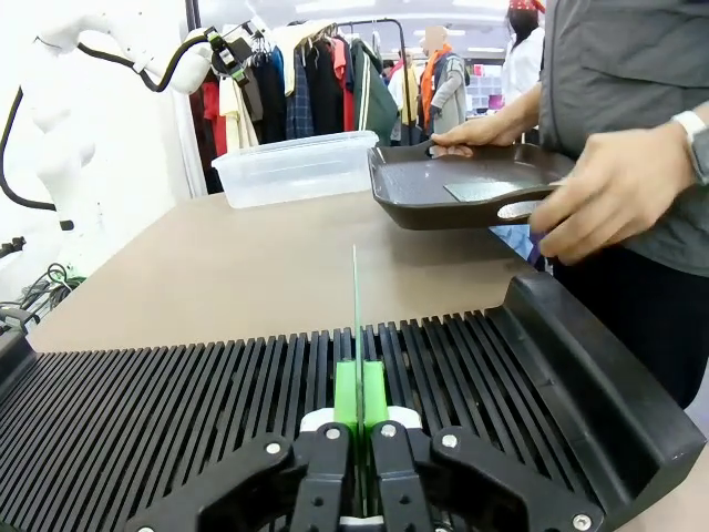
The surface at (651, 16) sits 26 cm from the camera.
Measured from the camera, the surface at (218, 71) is 79 cm away.
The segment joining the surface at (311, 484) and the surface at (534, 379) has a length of 17 cm.
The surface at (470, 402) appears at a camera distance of 21 cm.
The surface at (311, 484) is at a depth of 9 cm.
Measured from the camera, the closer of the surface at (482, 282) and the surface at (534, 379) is the surface at (534, 379).
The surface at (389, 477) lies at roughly 9 cm from the camera.
